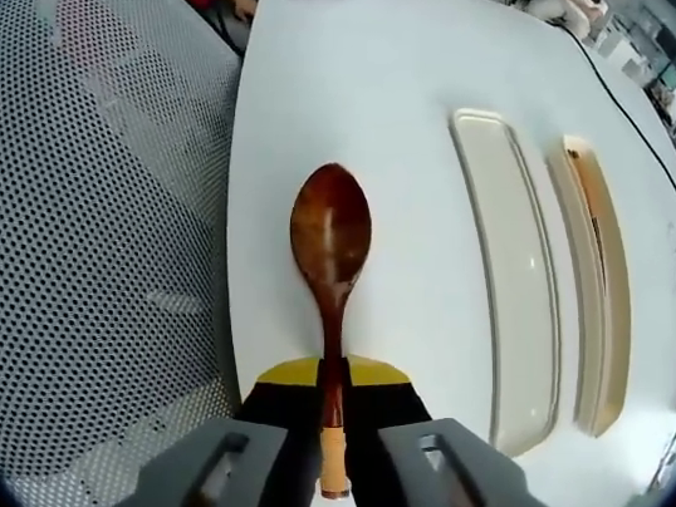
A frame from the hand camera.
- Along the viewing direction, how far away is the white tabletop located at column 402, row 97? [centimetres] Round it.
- ~16 cm
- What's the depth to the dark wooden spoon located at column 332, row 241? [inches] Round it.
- ~5 in
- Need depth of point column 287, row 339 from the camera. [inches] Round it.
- ~5 in
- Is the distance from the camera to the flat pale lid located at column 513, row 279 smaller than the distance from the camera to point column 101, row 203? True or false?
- false
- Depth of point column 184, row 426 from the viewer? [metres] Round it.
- ~0.11 m
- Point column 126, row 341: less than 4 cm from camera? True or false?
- false
